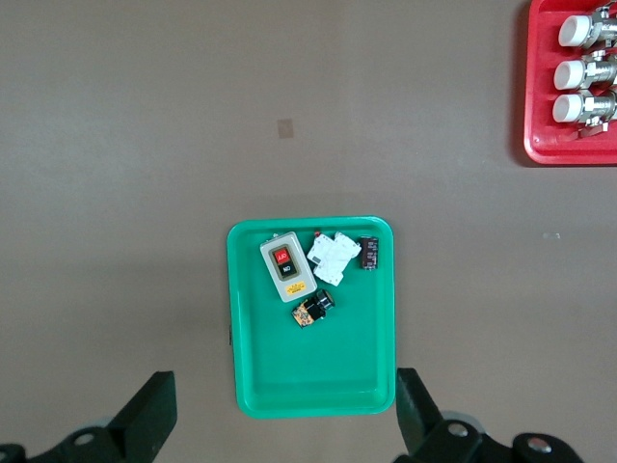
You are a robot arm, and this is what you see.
Input: Tell me the distance between the camera and the surface at (292, 139). [mm]
Output: 599
Input: Could you check if the surface at (576, 60) is closer to the camera than 360 millimetres?
Output: no
Input: Does the surface at (356, 57) fall at a range of less than 1000 millimetres from the camera?
Output: yes
